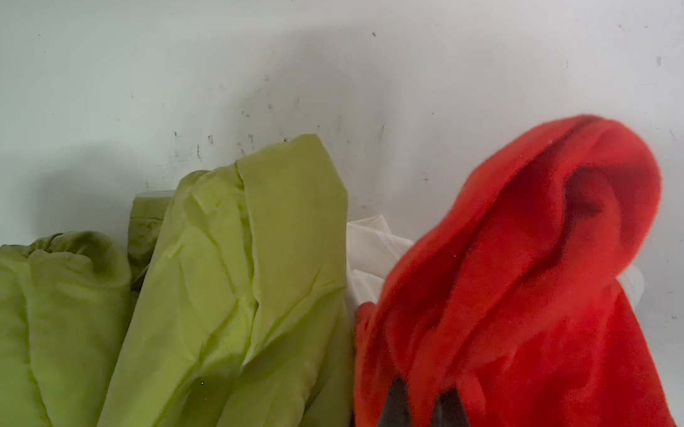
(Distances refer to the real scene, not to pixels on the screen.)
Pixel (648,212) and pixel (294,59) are 33.6 centimetres apart.
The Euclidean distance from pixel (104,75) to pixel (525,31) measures 37.3 centimetres.
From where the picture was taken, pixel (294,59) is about 37.6 centimetres away.
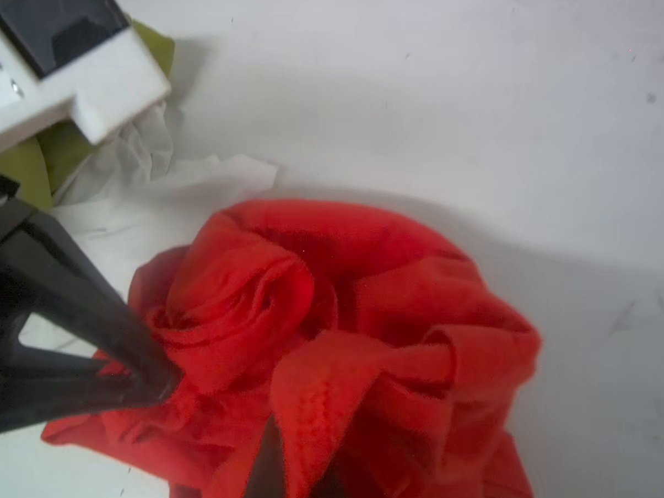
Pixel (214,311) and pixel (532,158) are 25.2 centimetres apart.
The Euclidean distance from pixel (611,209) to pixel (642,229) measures 1.9 centimetres.
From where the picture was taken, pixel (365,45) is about 38.1 centimetres away.
